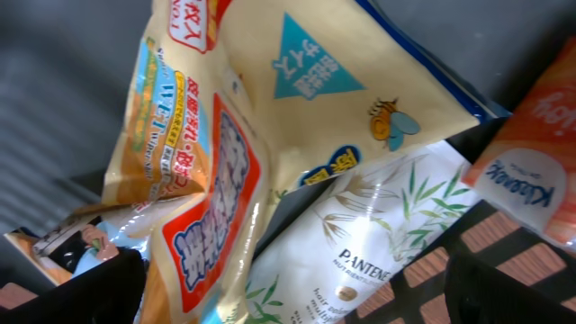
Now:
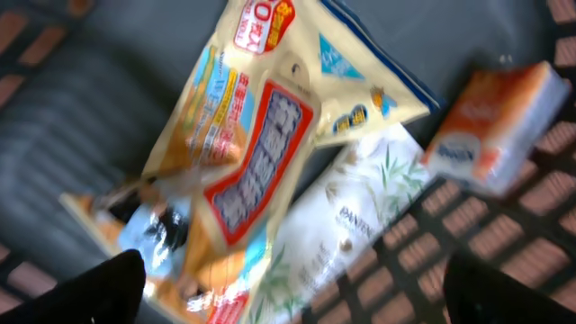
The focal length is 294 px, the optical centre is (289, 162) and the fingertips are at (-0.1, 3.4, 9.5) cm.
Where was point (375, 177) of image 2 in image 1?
[392, 208]
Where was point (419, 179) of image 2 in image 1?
[461, 204]
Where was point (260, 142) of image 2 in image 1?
[218, 178]
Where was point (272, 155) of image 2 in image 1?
[225, 205]
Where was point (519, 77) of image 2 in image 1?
out of view
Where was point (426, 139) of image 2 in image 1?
[476, 146]
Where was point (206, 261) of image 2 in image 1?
[163, 323]
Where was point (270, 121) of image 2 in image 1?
[224, 154]
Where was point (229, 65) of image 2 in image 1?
[172, 66]
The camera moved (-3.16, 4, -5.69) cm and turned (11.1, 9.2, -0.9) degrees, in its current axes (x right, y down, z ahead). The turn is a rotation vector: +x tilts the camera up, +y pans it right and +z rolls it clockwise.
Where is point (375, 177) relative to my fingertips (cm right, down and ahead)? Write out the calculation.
Match in image 1: (392, 208)
Lens distortion: small
With the camera's turn undone = (392, 208) rotated by (-11.1, -9.2, 0.9) degrees = (344, 267)
Parallax in y = 267 - 177 = 90 px
Pixels from centre = 267 - 162 = 105 px
Depth = (focal length * move down - pixels from centre * move ahead) / parallax = (294 * 4 - 105 * (-5.69)) / 90 = (1176 - (-597.45)) / 90 = 1773.45 / 90 = 19.7 cm
Right of the camera = (x - centre x) * depth / focal length = (375 - 289) * 19.7 / 294 = 5.8 cm
Down from the camera = (y - centre y) * depth / focal length = (177 - 162) * 19.7 / 294 = 1.0 cm
From the fingertips = (right, down, depth) - fingertips = (5.8, 1.0, 19.7) - (-0.1, 3.4, 9.5) = (5.9, -2.4, 10.2) cm
Is that point where the fingertips would close? no
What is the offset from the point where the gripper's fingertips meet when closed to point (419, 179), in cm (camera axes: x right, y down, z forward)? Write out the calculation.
Match in image 1: (461, 204)
Lens distortion: small
With the camera's turn undone = (461, 204) rotated by (-11.1, -9.2, 0.9) degrees = (408, 261)
Parallax in y = 261 - 179 = 82 px
Pixels from centre = 261 - 162 = 99 px
Depth = (focal length * move down - pixels from centre * move ahead) / parallax = (294 * 4 - 99 * (-5.69)) / 82 = (1176 - (-563.31)) / 82 = 1739.31 / 82 = 21.2 cm
Right of the camera = (x - centre x) * depth / focal length = (419 - 289) * 21.2 / 294 = 9.4 cm
Down from the camera = (y - centre y) * depth / focal length = (179 - 162) * 21.2 / 294 = 1.2 cm
From the fingertips = (right, down, depth) - fingertips = (9.4, 1.2, 21.2) - (-0.1, 3.4, 9.5) = (9.5, -2.2, 11.7) cm
Is that point where the fingertips would close? no
